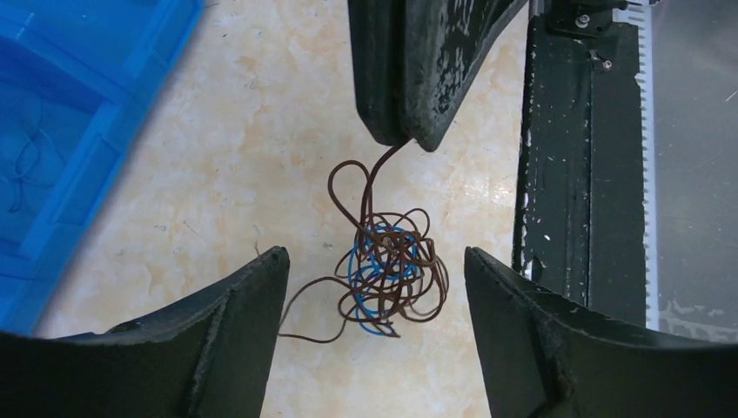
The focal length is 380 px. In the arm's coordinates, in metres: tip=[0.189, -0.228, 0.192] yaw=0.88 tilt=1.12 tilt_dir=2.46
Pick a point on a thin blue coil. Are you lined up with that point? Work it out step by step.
Thin blue coil: at (370, 272)
Spot straight below the gripper: (375, 283)
Error right in the image ≈ -0.005 m
Error up in the image ≈ 0.009 m
Image right, in the arm's axes = (cos(yaw), sin(yaw)) = (cos(0.88), sin(0.88)) = (0.637, 0.771)
Image up, in the arm's axes = (-sin(yaw), cos(yaw)) = (-0.771, 0.637)
Move = error right × image right + error up × image up = -0.005 × (0.637, 0.771) + 0.009 × (-0.771, 0.637) = (-0.010, 0.002) m
Goal = tip + move = (0.189, -0.228) + (-0.010, 0.002) = (0.179, -0.226) m
Length of the move = √((-0.010)² + 0.002²) = 0.010 m
Lined up (within 0.02 m)? 0.010 < 0.02, so yes
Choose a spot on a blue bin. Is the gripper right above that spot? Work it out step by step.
Blue bin: at (90, 51)
Spot straight below the gripper: (375, 283)
Error right in the image ≈ -0.206 m
Error up in the image ≈ 0.155 m
Image right, in the arm's axes = (cos(yaw), sin(yaw)) = (cos(0.88), sin(0.88)) = (0.637, 0.771)
Image up, in the arm's axes = (-sin(yaw), cos(yaw)) = (-0.771, 0.637)
Move = error right × image right + error up × image up = -0.206 × (0.637, 0.771) + 0.155 × (-0.771, 0.637) = (-0.251, -0.060) m
Goal = tip + move = (0.189, -0.228) + (-0.251, -0.060) = (-0.062, -0.288) m
Length of the move = √((-0.251)² + (-0.060)²) = 0.258 m
Lined up (within 0.02 m)? 0.258 ≥ 0.02, so no
